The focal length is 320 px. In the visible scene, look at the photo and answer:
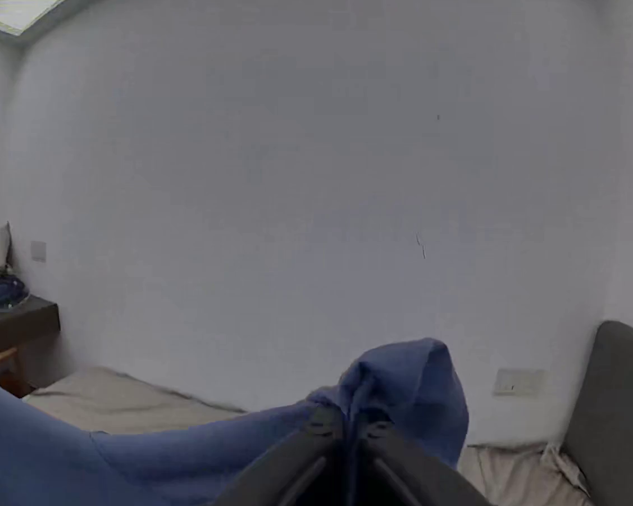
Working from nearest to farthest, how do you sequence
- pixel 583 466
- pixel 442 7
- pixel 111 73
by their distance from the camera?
pixel 583 466 → pixel 442 7 → pixel 111 73

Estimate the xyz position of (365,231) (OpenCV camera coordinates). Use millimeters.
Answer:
(141, -64, 918)

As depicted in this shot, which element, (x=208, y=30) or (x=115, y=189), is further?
(x=115, y=189)

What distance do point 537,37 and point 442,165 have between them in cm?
60.4

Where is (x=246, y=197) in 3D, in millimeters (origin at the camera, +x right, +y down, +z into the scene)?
(-224, -175, 996)

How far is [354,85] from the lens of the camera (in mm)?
893

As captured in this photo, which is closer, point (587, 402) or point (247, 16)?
point (587, 402)

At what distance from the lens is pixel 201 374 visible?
42.80 inches

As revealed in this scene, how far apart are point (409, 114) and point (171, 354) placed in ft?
3.849

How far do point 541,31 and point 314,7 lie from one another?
77.2 centimetres

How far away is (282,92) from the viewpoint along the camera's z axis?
3.101 feet

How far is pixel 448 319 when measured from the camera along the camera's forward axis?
0.877 m

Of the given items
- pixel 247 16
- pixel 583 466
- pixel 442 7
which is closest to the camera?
pixel 583 466

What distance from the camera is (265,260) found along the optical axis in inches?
39.11

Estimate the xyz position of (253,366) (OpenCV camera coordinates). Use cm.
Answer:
(-22.0, 38.1, 103.1)

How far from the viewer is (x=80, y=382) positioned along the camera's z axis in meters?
1.036

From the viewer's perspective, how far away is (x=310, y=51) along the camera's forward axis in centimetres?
91.5

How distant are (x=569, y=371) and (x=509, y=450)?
34.3 centimetres

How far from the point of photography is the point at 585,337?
2.500ft

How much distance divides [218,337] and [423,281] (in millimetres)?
708

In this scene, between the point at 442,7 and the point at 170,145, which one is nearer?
the point at 442,7

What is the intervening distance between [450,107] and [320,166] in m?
0.430

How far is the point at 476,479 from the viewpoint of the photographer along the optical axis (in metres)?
0.697
